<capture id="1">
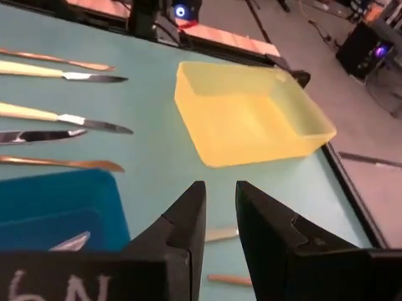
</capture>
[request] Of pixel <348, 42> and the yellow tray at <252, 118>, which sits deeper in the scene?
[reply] pixel <348, 42>
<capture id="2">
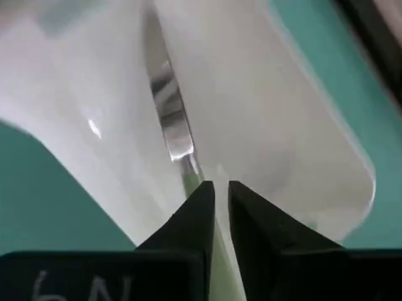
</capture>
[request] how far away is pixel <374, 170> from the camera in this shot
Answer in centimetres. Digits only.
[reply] 25.2
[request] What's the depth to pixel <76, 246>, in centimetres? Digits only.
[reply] 21.8
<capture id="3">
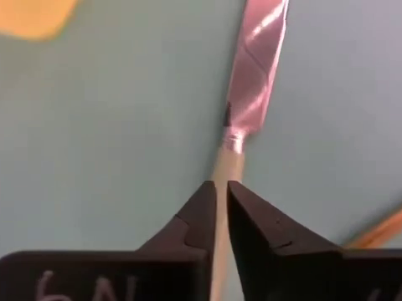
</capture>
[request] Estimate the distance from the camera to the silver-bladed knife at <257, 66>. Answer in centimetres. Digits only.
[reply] 13.1
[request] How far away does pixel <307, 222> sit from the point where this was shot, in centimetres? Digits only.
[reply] 13.8
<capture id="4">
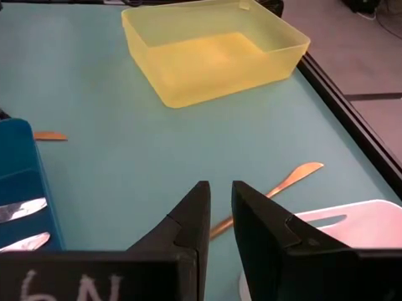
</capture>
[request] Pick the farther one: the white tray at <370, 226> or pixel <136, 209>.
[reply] pixel <136, 209>
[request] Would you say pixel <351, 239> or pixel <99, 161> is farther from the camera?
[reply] pixel <99, 161>
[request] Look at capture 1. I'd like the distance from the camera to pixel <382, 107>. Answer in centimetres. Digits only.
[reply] 303.4
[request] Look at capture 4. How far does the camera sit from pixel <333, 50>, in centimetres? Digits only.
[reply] 232.6
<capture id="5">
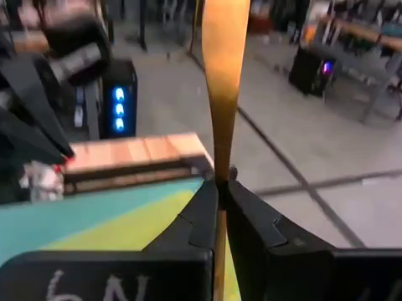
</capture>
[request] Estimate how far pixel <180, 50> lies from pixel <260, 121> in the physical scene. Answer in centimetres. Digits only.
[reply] 212.0
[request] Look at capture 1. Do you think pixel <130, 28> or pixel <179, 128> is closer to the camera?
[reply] pixel <179, 128>
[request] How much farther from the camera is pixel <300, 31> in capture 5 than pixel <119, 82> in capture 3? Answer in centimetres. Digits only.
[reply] 512.3
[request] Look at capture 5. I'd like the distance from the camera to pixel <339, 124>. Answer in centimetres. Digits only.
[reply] 275.2
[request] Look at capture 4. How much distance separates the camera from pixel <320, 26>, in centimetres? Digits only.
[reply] 261.7
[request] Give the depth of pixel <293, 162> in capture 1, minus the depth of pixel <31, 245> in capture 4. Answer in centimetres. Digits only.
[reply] 24.9
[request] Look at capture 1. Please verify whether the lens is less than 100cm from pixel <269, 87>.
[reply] yes
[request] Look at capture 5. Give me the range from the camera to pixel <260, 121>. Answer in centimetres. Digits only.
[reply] 261.7
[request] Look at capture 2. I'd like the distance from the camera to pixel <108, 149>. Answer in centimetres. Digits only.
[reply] 21.3
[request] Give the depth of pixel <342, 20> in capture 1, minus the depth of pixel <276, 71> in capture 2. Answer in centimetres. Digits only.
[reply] 478.6
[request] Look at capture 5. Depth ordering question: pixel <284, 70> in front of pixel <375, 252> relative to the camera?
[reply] no
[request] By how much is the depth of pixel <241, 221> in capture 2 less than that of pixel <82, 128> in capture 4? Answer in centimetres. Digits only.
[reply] 25.4
